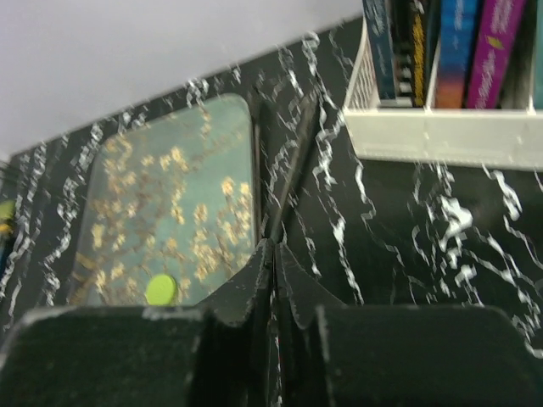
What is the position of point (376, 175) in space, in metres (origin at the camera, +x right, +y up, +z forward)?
(0.123, 0.039, 0.401)

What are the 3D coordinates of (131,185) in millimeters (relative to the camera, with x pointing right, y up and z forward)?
(-240, 37, 553)

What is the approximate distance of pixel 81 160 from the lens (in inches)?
25.37

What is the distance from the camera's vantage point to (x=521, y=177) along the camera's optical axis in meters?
0.340

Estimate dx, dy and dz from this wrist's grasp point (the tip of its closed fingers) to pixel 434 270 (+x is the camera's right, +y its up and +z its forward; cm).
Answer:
(16.5, -4.6, 18.9)

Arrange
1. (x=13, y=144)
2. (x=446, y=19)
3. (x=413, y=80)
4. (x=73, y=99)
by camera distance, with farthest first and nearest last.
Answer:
(x=13, y=144)
(x=73, y=99)
(x=413, y=80)
(x=446, y=19)

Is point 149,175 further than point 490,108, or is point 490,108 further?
point 149,175

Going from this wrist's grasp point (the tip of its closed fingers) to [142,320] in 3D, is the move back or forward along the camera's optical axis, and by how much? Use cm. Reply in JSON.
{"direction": "back", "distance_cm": 11.5}

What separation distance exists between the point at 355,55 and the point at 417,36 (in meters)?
0.183

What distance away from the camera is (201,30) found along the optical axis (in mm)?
518

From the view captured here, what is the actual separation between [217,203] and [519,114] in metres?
0.353

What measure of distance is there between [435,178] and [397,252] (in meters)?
0.096

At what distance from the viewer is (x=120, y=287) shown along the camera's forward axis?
476mm

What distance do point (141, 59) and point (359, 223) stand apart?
0.455 m

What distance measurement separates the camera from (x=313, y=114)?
47.2 centimetres

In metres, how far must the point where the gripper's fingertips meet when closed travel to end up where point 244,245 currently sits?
0.283

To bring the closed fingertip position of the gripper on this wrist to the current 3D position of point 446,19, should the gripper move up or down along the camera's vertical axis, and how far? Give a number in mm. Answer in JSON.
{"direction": "up", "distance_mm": 174}

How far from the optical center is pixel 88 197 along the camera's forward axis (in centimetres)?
57.9

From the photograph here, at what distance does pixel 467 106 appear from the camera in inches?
13.10

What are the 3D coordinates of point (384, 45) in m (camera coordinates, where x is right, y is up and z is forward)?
(0.115, 0.170, 0.347)

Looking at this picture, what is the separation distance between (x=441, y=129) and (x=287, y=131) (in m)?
0.216

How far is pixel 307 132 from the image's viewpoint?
46.4 cm

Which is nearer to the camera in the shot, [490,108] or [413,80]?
[490,108]

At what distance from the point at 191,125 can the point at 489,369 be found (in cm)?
56.7

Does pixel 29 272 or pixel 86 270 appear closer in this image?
pixel 86 270

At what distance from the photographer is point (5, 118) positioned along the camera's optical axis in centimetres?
65.2

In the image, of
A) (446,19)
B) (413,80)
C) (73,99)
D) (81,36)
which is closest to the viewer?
(446,19)
